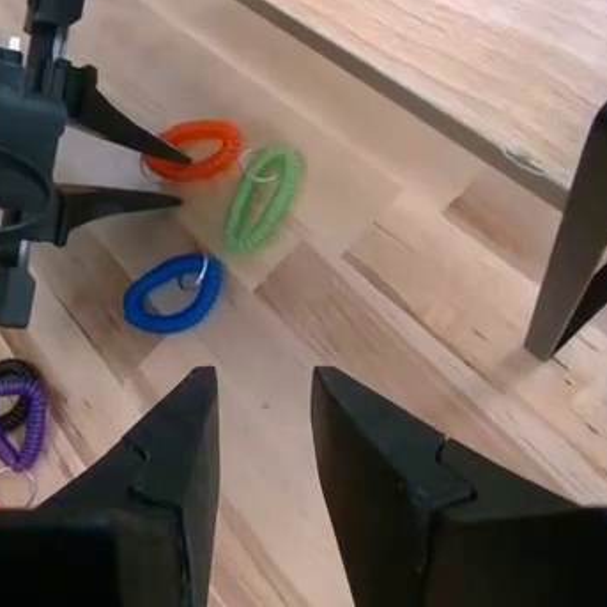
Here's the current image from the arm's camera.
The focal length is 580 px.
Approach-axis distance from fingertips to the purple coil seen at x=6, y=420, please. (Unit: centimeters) ~19 centimeters
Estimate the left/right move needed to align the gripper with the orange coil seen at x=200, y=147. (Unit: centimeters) 2 centimeters left
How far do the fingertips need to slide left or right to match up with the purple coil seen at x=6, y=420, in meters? 0.14 meters left
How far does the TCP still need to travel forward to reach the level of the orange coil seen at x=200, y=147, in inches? ~10 inches
